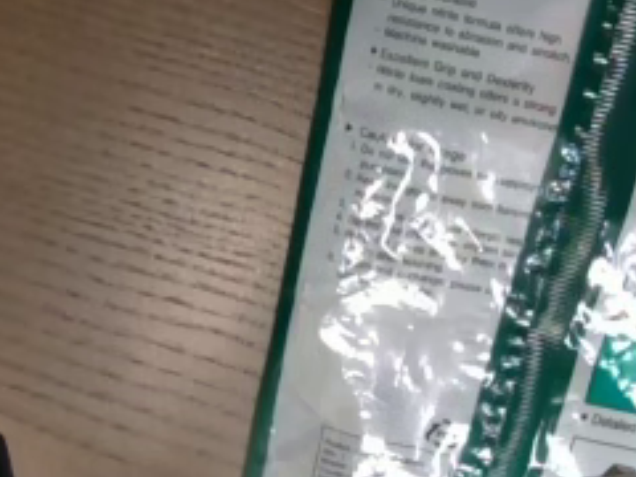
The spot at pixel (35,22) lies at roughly 20.6cm from the camera.
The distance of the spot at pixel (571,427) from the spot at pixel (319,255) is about 7.4cm.
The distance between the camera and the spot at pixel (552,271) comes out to 19.6cm.
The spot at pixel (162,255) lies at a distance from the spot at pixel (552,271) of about 9.7cm.
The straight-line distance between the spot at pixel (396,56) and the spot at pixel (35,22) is 8.7cm.
